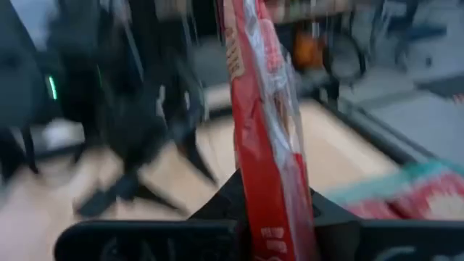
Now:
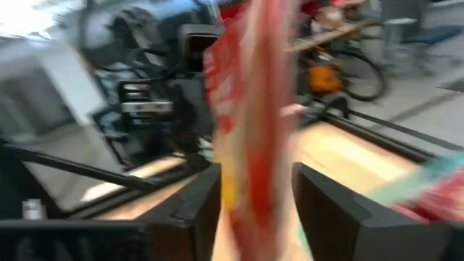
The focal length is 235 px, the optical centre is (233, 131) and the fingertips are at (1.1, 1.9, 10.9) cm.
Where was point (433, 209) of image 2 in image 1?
[407, 208]
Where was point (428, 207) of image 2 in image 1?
[402, 206]
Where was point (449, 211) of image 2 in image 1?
[420, 211]
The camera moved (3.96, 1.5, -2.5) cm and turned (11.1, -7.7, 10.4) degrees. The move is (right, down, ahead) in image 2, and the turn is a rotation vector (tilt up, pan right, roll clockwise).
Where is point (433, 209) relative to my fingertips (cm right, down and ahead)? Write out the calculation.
Same point in image 1: (407, 208)
Lens distortion: small
Corrected for the turn = (407, 208) rotated by (-11.1, 7.7, -10.4) degrees = (498, 232)
Shift in x = 498 - 433 = 65 px
Pixels from centre = 498 - 233 = 265 px
Depth = (focal length * move right - pixels from centre * move ahead) / shift = (235 * 3.96 - 265 * (-2.5)) / 65 = (930.6 - (-662.5)) / 65 = 1593.1 / 65 = 24.5 cm
Right of the camera: about 21.2 cm
Down from the camera: about 8.2 cm
From the fingertips = (right, down, depth) - fingertips = (21.2, 8.2, 24.5) - (1.1, 1.9, 10.9) = (20.1, 6.3, 13.6) cm
Between the fingers? no
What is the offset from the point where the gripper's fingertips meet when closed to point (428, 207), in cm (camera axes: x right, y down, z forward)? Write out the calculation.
Same point in image 1: (402, 206)
Lens distortion: small
Corrected for the turn = (402, 206) rotated by (-11.1, 7.7, -10.4) degrees = (490, 230)
Shift in x = 490 - 428 = 62 px
Pixels from centre = 490 - 233 = 257 px
Depth = (focal length * move right - pixels from centre * move ahead) / shift = (235 * 3.96 - 257 * (-2.5)) / 62 = (930.6 - (-642.5)) / 62 = 1573.1 / 62 = 25.4 cm
Right of the camera: about 21.4 cm
Down from the camera: about 8.3 cm
From the fingertips = (right, down, depth) - fingertips = (21.4, 8.3, 25.4) - (1.1, 1.9, 10.9) = (20.3, 6.4, 14.5) cm
Between the fingers? no
